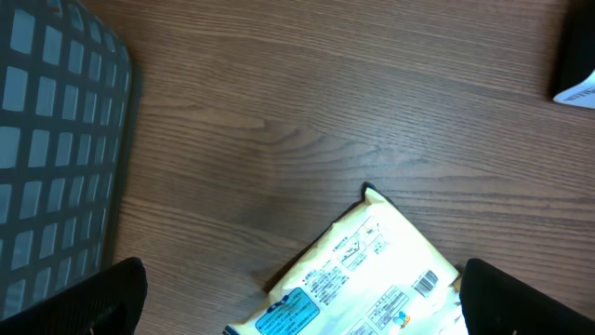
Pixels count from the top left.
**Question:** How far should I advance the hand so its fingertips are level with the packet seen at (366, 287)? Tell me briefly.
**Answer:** About 15 centimeters, forward only.

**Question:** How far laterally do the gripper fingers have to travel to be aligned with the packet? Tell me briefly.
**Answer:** Close to 7 centimeters right.

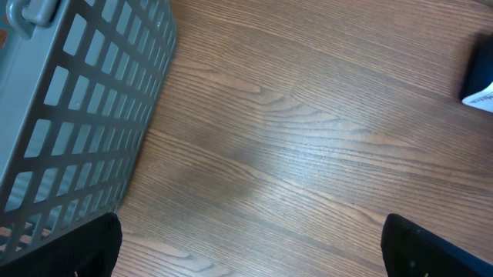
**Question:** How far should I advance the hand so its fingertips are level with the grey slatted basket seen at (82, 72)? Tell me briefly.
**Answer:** About 11 centimeters, forward only.

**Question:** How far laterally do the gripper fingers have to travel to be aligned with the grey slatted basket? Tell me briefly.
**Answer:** Close to 12 centimeters left.

